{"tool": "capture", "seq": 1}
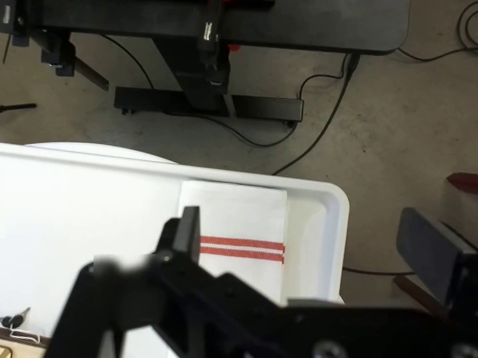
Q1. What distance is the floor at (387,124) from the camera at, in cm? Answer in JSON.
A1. {"value_cm": 127}

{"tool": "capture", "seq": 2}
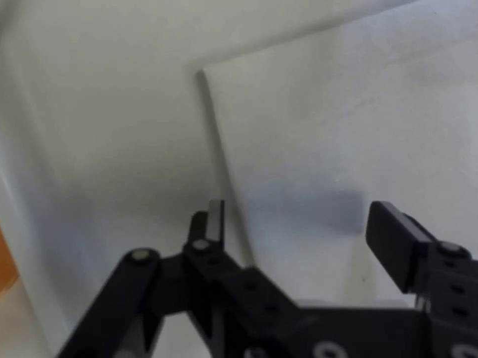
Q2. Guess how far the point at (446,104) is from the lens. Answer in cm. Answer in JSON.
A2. {"value_cm": 17}

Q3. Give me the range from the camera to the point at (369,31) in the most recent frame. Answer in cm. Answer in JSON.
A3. {"value_cm": 16}

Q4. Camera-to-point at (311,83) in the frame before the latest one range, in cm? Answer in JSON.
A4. {"value_cm": 126}

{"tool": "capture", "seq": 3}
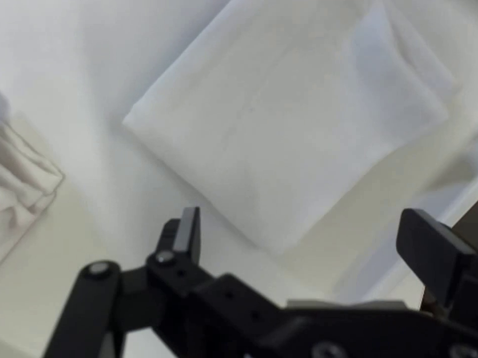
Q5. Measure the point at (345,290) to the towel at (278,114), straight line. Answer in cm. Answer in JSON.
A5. {"value_cm": 15}

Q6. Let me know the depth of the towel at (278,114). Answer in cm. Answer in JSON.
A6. {"value_cm": 25}

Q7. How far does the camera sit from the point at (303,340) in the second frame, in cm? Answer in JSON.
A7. {"value_cm": 8}

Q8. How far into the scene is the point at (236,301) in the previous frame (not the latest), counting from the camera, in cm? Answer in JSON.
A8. {"value_cm": 9}

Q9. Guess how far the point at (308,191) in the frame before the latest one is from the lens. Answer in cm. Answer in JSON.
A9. {"value_cm": 17}

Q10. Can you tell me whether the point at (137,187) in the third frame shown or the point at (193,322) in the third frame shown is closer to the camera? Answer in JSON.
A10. {"value": "point at (193,322) in the third frame shown"}

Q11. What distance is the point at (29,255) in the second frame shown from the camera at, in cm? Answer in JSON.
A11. {"value_cm": 14}

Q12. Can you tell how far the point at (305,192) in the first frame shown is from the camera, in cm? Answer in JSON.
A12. {"value_cm": 48}

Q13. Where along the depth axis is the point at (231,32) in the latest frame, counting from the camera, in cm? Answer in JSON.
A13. {"value_cm": 23}

